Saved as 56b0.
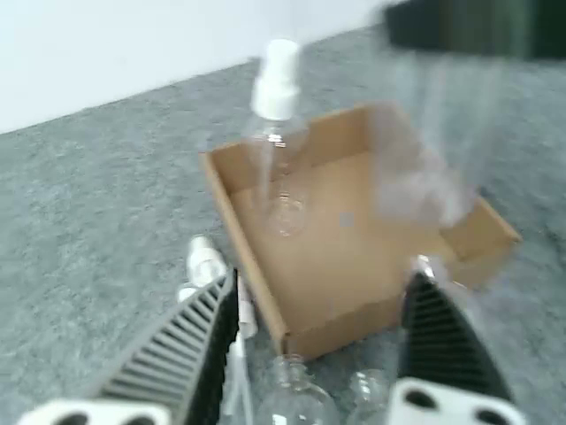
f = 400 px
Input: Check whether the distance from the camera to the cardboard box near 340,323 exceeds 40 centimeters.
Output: no
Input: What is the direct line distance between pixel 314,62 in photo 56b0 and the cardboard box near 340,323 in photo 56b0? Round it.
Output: Straight-line distance, pixel 314,62 in photo 56b0 to the cardboard box near 340,323 in photo 56b0: 29 centimeters.
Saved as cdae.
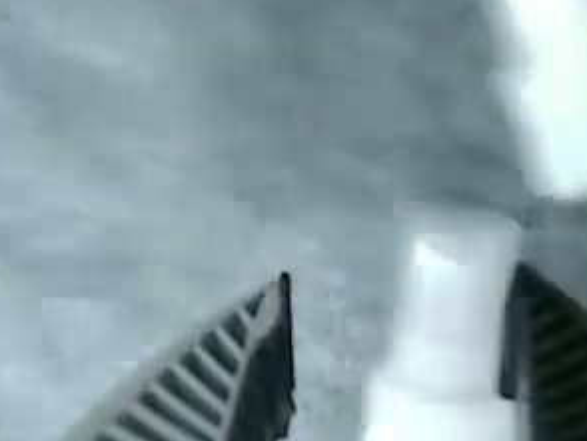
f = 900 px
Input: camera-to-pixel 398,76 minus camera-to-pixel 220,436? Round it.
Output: The depth gap between pixel 220,436 and the farther pixel 398,76 is 3 centimeters.
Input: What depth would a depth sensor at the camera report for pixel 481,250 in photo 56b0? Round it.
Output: Relative to the camera, pixel 481,250 in photo 56b0 sits at a depth of 25 centimeters.
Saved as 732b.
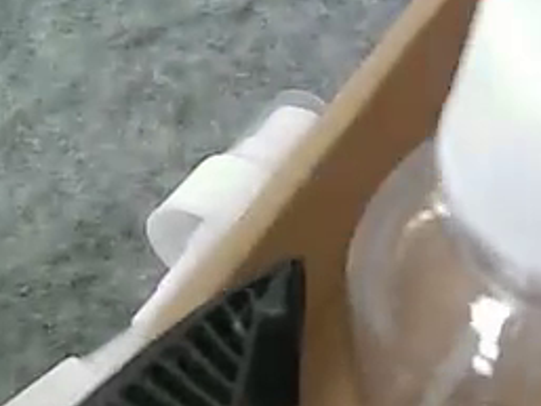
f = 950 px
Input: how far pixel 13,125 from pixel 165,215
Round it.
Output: Pixel 165,215 lies at a distance from pixel 13,125 of about 4 centimeters.
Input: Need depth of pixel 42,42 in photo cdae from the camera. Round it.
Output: Measured from the camera, pixel 42,42 in photo cdae is 14 centimeters away.
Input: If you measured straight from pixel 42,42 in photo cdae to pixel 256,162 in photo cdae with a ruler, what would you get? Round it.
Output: The 3D distance between pixel 42,42 in photo cdae and pixel 256,162 in photo cdae comes to 4 centimeters.
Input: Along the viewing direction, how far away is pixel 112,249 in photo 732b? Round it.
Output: The distance between the lens and pixel 112,249 in photo 732b is 21 centimeters.
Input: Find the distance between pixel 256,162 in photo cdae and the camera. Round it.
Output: Pixel 256,162 in photo cdae is at a depth of 14 centimeters.
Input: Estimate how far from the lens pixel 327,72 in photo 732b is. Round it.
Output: The distance from the camera to pixel 327,72 in photo 732b comes out to 22 centimeters.
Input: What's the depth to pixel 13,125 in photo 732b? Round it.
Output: The camera sees pixel 13,125 in photo 732b at a depth of 22 centimeters.
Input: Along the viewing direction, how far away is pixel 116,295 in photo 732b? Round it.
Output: From where the picture was taken, pixel 116,295 in photo 732b is about 20 centimeters away.
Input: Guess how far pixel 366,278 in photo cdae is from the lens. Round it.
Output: Measured from the camera, pixel 366,278 in photo cdae is 15 centimeters away.
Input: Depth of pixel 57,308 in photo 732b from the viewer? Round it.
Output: In camera coordinates, pixel 57,308 in photo 732b has a depth of 20 centimeters.
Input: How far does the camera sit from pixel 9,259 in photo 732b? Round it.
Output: Looking through the camera, pixel 9,259 in photo 732b is about 21 centimeters away.
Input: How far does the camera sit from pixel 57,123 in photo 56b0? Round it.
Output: Pixel 57,123 in photo 56b0 is at a depth of 39 centimeters.
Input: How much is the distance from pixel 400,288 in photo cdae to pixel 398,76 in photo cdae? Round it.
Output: A string stretched from pixel 400,288 in photo cdae to pixel 398,76 in photo cdae would measure 3 centimeters.
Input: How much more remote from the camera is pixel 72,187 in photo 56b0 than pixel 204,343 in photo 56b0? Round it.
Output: The range offset of pixel 72,187 in photo 56b0 beyond pixel 204,343 in photo 56b0 is 24 centimeters.
